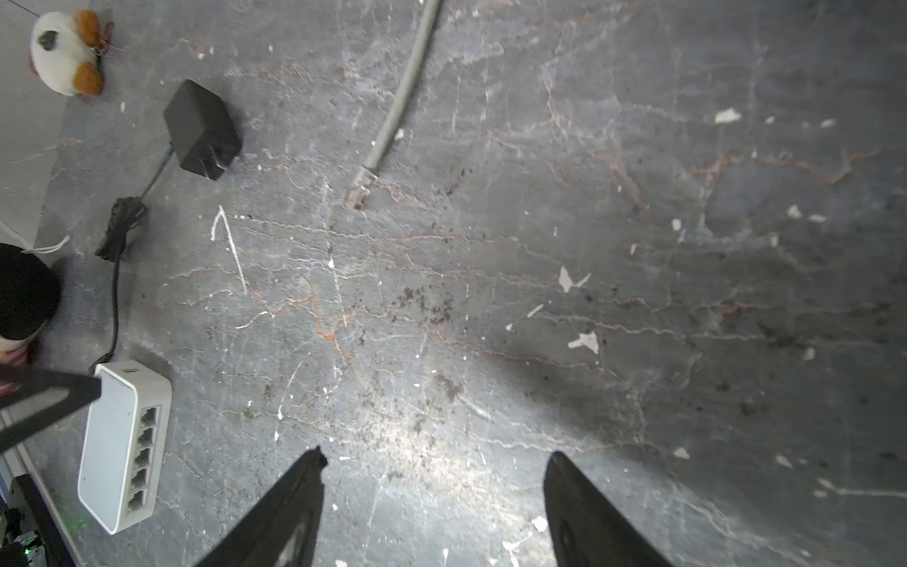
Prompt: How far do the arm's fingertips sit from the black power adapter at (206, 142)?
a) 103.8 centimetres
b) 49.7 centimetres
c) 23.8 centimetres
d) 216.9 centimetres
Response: c

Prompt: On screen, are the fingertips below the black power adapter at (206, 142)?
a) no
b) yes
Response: b

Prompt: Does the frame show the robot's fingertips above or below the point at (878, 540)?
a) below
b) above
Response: b

